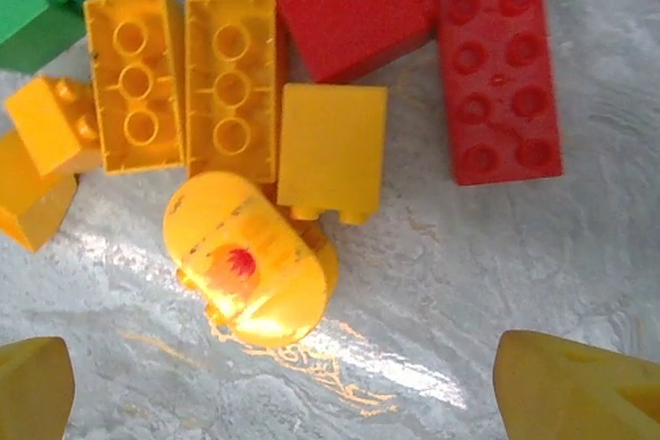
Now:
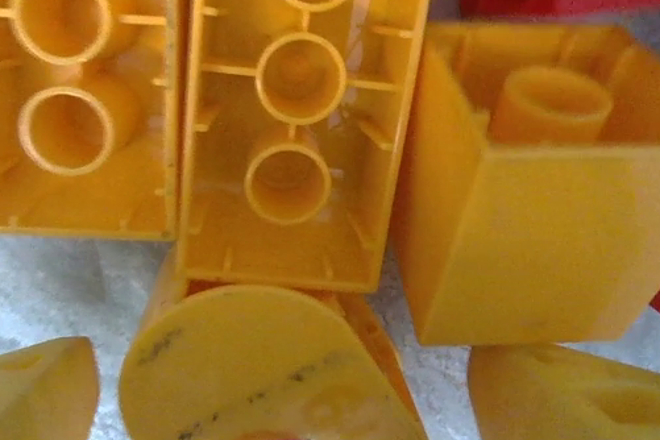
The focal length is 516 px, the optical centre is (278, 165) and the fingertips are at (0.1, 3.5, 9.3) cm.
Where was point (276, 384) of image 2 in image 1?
[227, 218]
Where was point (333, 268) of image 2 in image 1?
[255, 173]
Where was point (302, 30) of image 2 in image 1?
[230, 69]
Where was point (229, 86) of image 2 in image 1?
[208, 101]
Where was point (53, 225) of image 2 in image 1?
[138, 167]
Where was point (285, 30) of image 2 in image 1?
[226, 73]
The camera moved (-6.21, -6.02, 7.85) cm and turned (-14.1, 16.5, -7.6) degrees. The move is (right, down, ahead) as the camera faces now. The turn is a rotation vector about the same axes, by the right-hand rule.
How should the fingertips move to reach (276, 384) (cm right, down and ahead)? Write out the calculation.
In image 1: (227, 218)
Lens distortion: small
Without the rotation = (227, 218) rotated by (14.1, -16.5, 7.6) degrees = (68, 71)
Shift in y = 71 - 384 = -313 px
Pixels from centre = 71 - 165 = -94 px
Depth = (focal length * move down - pixels from centre * move ahead) / shift = (516 * (-6.02) - (-94) * 7.85) / (-313) = (-3106.32 - (-737.9)) / (-313) = -2368.42 / (-313) = 7.6 cm
Right of the camera = (x - centre x) * depth / focal length = (276 - 278) * 7.6 / 516 = 0.0 cm
Down from the camera = (y - centre y) * depth / focal length = (384 - 165) * 7.6 / 516 = 3.2 cm
From the fingertips = (right, down, depth) - fingertips = (0.0, 3.2, 7.6) - (0.1, 3.5, 9.3) = (-0.1, -0.3, -1.7) cm
If I closed now, would that point be between the fingertips? maybe
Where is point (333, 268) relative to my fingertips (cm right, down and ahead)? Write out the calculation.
In image 1: (255, 173)
Lens distortion: small
Without the rotation = (255, 173) rotated by (14.1, -16.5, 7.6) degrees = (105, 26)
Shift in y = 26 - 268 = -242 px
Pixels from centre = 26 - 165 = -139 px
Depth = (focal length * move down - pixels from centre * move ahead) / shift = (516 * (-6.02) - (-139) * 7.85) / (-242) = (-3106.32 - (-1091.15)) / (-242) = -2015.17 / (-242) = 8.3 cm
Right of the camera = (x - centre x) * depth / focal length = (333 - 278) * 8.3 / 516 = 0.9 cm
Down from the camera = (y - centre y) * depth / focal length = (268 - 165) * 8.3 / 516 = 1.7 cm
From the fingertips = (right, down, depth) - fingertips = (0.9, 1.7, 8.3) - (0.1, 3.5, 9.3) = (0.8, -1.8, -1.0) cm
If I closed now, would that point be between the fingertips? no
